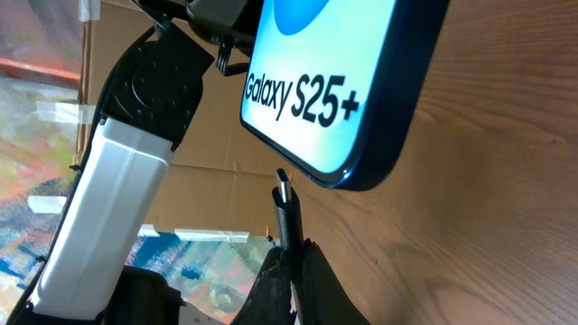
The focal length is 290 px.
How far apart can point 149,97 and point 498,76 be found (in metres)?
0.38

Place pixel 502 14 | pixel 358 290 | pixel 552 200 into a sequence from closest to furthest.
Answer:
pixel 552 200 → pixel 502 14 → pixel 358 290

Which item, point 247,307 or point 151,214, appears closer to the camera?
point 247,307

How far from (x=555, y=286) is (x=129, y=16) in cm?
92.5

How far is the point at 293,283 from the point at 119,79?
0.18 metres

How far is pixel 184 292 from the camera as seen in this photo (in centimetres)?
98.1

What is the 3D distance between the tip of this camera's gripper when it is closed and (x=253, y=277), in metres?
1.02

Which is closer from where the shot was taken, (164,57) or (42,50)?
(164,57)

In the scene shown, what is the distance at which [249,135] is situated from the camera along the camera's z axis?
898 millimetres

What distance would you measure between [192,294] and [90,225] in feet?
2.93

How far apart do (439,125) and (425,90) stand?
6.7 cm

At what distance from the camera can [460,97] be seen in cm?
39.1

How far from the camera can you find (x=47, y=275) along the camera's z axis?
8.71 inches

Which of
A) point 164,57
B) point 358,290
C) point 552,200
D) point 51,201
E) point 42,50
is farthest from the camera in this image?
point 51,201

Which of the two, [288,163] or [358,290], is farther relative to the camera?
[288,163]

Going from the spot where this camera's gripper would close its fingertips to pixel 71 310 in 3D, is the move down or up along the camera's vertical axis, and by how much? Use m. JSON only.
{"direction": "down", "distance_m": 0.086}

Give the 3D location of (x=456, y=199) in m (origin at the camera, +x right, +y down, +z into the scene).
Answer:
(0.219, 0.050, 0.375)

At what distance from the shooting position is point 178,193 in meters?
0.88

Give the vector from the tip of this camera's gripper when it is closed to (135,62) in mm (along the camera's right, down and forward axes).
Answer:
(-99, -100, 98)

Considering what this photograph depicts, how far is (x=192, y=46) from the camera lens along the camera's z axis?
0.20 metres

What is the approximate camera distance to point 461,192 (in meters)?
0.37

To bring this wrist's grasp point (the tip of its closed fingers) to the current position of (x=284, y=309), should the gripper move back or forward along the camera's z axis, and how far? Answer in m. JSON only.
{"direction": "back", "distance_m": 0.031}

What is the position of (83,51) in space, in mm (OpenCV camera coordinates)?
(-511, -276, 731)

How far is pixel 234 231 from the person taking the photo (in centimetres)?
96.7

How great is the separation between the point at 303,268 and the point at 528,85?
0.36m

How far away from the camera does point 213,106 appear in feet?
2.77

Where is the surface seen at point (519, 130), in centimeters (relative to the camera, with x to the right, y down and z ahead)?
(25.3, -3.3, 31.4)
